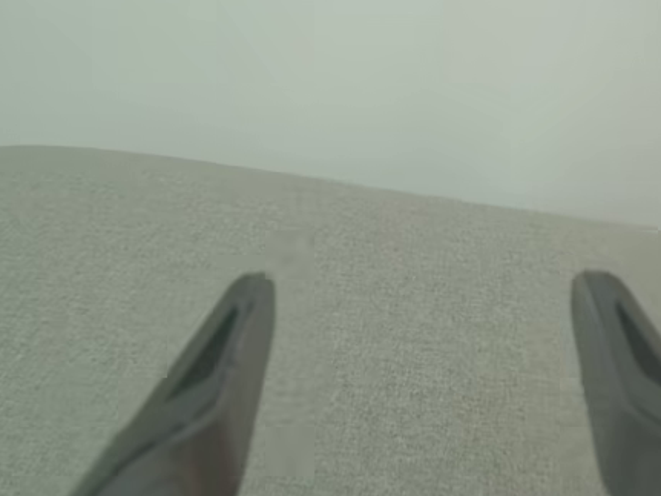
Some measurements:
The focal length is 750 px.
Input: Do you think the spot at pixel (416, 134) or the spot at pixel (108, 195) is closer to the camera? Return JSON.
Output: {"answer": "spot at pixel (108, 195)"}
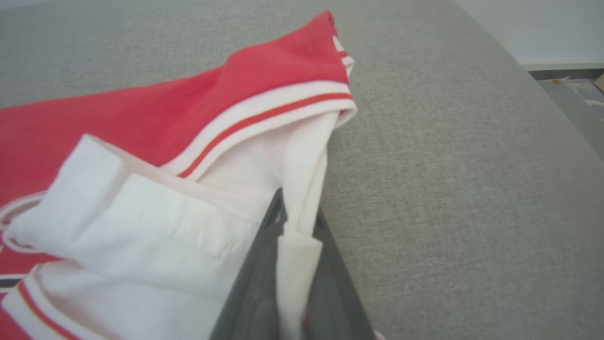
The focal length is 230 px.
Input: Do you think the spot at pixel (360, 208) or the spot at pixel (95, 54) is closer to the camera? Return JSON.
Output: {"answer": "spot at pixel (360, 208)"}
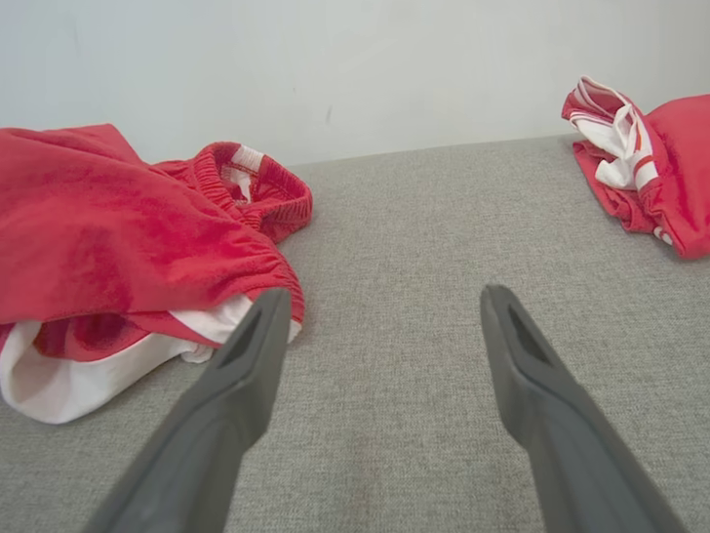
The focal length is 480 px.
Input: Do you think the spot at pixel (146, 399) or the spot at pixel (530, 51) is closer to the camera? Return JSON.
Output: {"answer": "spot at pixel (146, 399)"}
